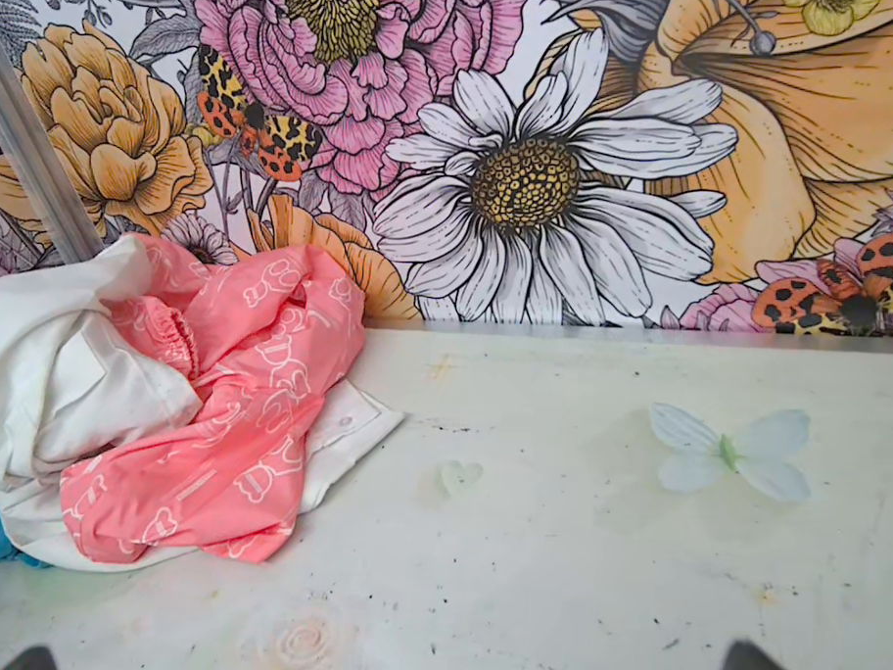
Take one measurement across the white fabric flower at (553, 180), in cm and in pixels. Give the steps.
Physical span ≈ 28.6 cm
Endpoints: (391, 145), (710, 214)
Span in the image = sqrt((710 - 391)^2 + (214 - 145)^2) = 326 px
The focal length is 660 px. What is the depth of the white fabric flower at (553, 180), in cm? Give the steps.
Depth = focal length * physical span / span in the image = 660 * 28.6 / 326 = 57.9 cm
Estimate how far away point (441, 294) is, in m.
0.698
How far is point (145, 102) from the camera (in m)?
0.747
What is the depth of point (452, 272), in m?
0.677
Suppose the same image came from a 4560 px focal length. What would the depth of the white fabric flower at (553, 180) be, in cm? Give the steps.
Depth = focal length * physical span / span in the image = 4560 * 28.6 / 326 = 400.0 cm
